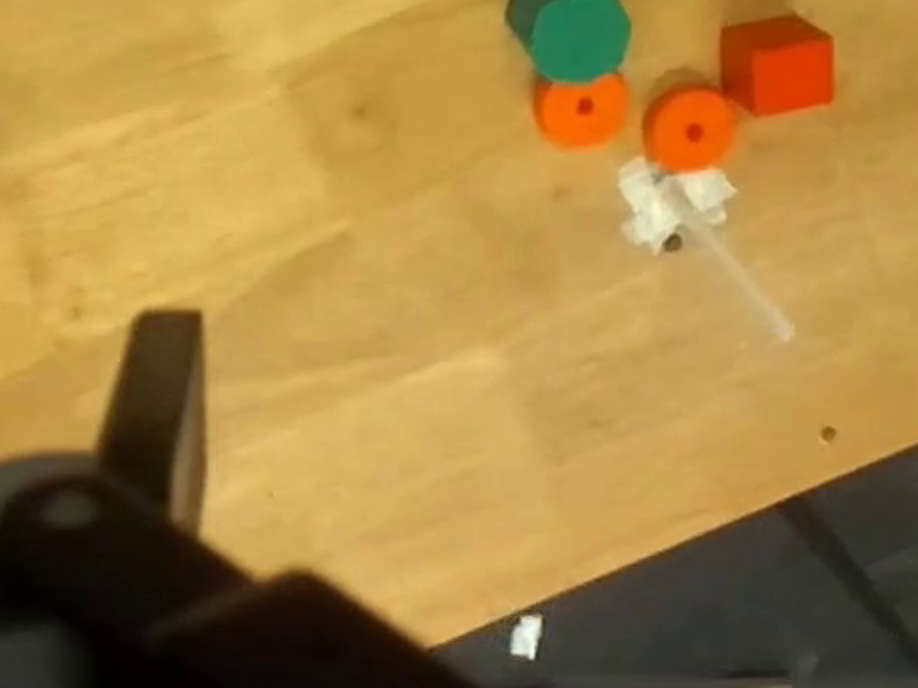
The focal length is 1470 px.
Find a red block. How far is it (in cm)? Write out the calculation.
Position in the image: (779, 53)
Edges: (723, 69), (833, 62)
Size in the image = √((833 − 723)² + (69 − 62)²) = 110 px
Actual size ≈ 4.1 cm
Distance from the camera = focal length × actual size ÷ size in the image = 1470 × 4.1 ÷ 110 = 54.8 cm
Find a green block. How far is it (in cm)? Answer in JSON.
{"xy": [565, 13], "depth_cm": 53.6}
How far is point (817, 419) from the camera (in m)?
0.672
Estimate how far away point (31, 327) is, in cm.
60.0
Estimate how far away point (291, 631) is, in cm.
9.2
